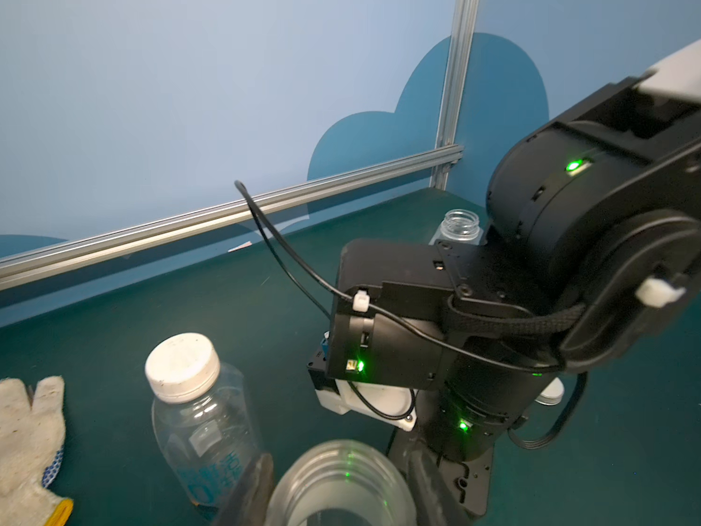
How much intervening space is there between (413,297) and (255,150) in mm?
523

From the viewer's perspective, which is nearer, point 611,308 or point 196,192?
point 611,308

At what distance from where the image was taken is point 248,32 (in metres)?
0.50

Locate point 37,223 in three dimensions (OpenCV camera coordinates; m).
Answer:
(-0.441, -0.052, 0.444)

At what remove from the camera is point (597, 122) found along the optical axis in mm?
142

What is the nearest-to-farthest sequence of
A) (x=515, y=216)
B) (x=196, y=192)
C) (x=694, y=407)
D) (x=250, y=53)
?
1. (x=515, y=216)
2. (x=694, y=407)
3. (x=250, y=53)
4. (x=196, y=192)

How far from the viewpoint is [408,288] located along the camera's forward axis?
138 millimetres

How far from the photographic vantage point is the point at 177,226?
1.673ft

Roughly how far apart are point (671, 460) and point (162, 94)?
2.393 ft

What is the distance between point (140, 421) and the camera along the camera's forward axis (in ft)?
1.03

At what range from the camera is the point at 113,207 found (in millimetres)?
489

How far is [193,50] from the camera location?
1.547 feet

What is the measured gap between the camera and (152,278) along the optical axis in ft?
1.65

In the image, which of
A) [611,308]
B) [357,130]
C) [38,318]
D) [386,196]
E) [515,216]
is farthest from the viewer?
[386,196]

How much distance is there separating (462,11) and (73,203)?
2.571 feet

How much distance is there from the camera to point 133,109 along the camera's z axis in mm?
458

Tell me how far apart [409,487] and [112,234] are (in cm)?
55.1

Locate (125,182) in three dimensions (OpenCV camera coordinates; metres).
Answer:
(-0.344, -0.114, 0.486)

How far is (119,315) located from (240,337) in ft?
0.61

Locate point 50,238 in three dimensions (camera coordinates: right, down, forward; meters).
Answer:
(-0.438, -0.033, 0.458)

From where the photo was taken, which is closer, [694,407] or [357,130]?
[694,407]

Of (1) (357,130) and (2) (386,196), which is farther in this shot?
(2) (386,196)

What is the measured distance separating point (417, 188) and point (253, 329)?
572 millimetres
